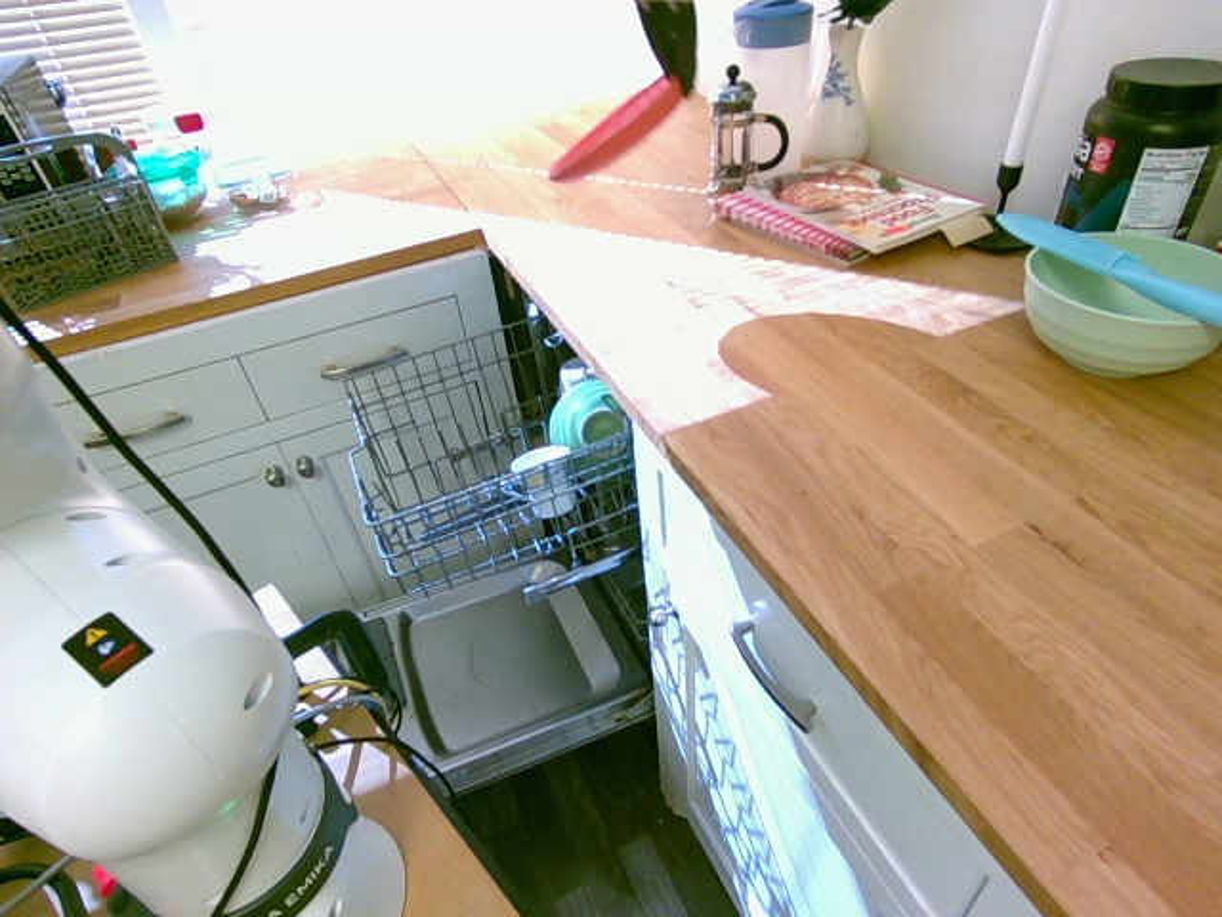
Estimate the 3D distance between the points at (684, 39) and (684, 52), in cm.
1.1
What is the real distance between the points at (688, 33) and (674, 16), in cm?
3.0
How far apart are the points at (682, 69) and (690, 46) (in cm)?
2.0
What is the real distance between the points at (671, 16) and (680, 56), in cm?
3.7
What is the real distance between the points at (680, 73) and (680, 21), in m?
0.047
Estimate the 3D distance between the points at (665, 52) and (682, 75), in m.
0.025
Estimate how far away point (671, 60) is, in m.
0.685
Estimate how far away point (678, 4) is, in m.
0.638
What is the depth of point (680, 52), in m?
0.672
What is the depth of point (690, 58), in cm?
69.1
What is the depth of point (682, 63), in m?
0.682
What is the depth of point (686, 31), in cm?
66.6
